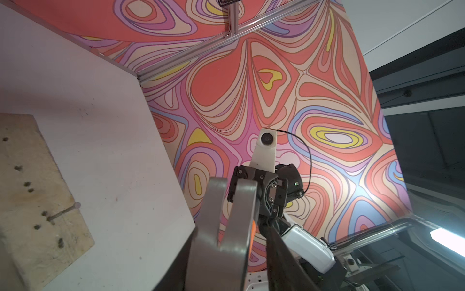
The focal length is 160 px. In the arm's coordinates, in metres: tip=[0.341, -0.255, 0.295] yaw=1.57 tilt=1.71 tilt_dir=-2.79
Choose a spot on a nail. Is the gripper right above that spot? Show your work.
Nail: at (63, 214)
Spot straight below the gripper: left of the image
Error right in the image: about -0.044 m (as if seen from straight overhead; perspective puts the point's pixel right of the landing spot)
Error up in the image: about 0.127 m
Image right, in the arm's axes = (cos(yaw), sin(yaw)) = (cos(1.57), sin(1.57)) = (0.001, 1.000)
Image up, in the arm's axes = (-sin(yaw), cos(yaw)) = (-1.000, 0.001)
Move = error right * image right + error up * image up = -0.044 * (0.001, 1.000) + 0.127 * (-1.000, 0.001) = (-0.127, -0.044) m
Target = tip + move = (0.341, -0.255) + (-0.127, -0.044) = (0.214, -0.299) m
Distance to move = sqrt((-0.127)^2 + (-0.044)^2) = 0.134 m
Lined up (within 0.02 m)? 0.134 >= 0.02, so no
